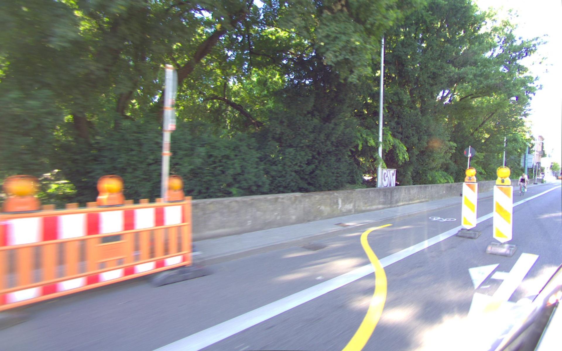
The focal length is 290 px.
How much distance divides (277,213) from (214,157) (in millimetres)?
2065

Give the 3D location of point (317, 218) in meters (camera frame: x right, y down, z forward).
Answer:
(1.13, 1.26, 8.17)

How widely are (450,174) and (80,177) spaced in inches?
667

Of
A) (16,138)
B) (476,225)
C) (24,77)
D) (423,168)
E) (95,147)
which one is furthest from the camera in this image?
(423,168)

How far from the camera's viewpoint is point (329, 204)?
8.57 meters

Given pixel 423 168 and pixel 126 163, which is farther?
pixel 423 168

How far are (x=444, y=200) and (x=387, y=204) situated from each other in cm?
522

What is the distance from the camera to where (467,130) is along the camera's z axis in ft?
78.2

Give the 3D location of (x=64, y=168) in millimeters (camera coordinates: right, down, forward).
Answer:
(-4806, -84, 6565)

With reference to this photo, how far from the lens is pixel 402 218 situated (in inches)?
375

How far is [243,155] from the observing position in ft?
25.5

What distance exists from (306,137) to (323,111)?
5.14 feet

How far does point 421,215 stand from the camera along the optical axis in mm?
10260

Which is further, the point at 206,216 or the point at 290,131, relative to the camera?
the point at 290,131

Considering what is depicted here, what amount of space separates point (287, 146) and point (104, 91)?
5510 millimetres

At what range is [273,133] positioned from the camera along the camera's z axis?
10.4 metres

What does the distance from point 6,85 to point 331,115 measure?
902 cm

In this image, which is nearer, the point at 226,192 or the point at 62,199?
the point at 226,192

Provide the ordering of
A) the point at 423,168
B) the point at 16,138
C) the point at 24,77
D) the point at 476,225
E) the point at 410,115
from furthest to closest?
the point at 423,168
the point at 410,115
the point at 476,225
the point at 24,77
the point at 16,138

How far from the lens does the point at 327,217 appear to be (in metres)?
8.48

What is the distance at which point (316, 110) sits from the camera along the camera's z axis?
991 centimetres

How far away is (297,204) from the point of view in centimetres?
761

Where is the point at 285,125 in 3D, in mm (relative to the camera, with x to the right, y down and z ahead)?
(271, -1462, 9568)
